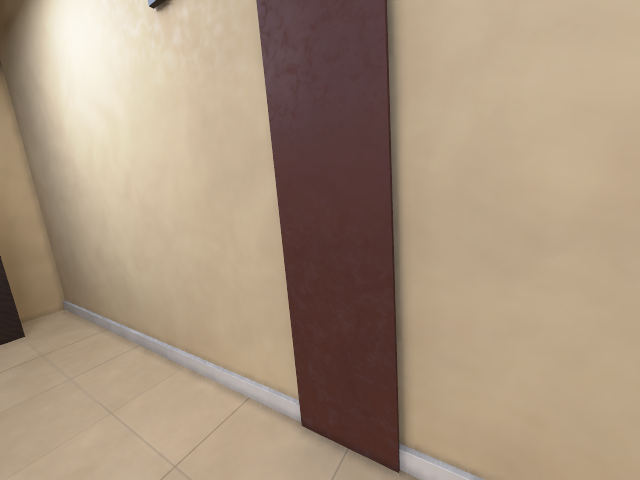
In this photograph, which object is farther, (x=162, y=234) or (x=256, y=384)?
(x=162, y=234)

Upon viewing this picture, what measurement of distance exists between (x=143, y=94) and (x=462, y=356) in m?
1.603

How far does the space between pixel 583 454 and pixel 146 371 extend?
1788mm

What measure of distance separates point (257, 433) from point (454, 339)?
0.833 m

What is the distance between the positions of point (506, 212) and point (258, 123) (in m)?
0.771

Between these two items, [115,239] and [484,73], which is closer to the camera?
[484,73]

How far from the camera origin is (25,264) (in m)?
2.263

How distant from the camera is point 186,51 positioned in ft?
3.341

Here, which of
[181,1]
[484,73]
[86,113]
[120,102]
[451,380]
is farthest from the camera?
[86,113]

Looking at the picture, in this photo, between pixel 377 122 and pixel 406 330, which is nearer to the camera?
pixel 377 122

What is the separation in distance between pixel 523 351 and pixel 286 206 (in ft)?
2.418

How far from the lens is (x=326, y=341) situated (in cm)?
90.0

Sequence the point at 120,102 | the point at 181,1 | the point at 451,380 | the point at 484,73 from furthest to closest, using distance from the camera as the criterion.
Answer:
the point at 120,102 → the point at 181,1 → the point at 451,380 → the point at 484,73

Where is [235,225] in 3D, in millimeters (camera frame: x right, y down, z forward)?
(-336, -58, 1069)

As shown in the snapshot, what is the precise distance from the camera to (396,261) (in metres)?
0.751

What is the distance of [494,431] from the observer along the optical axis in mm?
704

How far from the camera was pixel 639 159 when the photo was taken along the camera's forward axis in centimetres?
47.9

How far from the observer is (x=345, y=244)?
2.588ft

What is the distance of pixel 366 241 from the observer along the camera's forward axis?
75.2cm

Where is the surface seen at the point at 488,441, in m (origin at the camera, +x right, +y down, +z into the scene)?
(0.450, 0.538, 0.717)

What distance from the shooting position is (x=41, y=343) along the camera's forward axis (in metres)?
1.878

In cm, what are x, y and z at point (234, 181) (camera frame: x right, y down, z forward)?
(-32.5, -22.3, 102.2)

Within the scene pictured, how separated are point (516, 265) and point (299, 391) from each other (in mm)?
842
